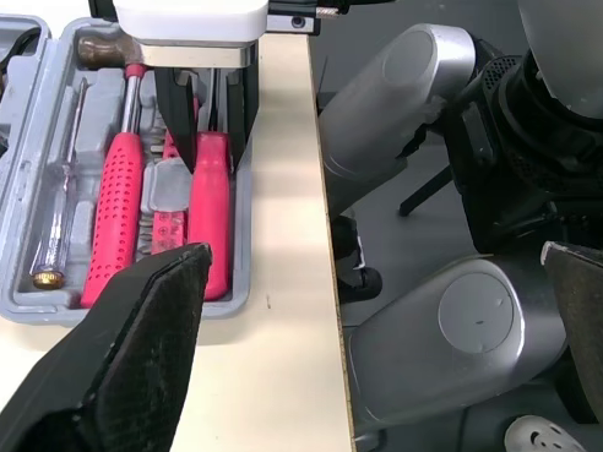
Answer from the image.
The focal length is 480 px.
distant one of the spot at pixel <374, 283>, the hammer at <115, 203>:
the spot at pixel <374, 283>
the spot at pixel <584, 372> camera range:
8.5 cm
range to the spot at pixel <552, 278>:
9.8 cm
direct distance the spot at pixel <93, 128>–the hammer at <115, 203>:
5.4 cm
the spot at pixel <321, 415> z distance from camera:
23.0 cm
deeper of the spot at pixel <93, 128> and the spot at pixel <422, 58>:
the spot at pixel <422, 58>
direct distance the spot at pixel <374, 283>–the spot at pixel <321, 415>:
72.6 cm
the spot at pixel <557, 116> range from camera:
27.5 cm
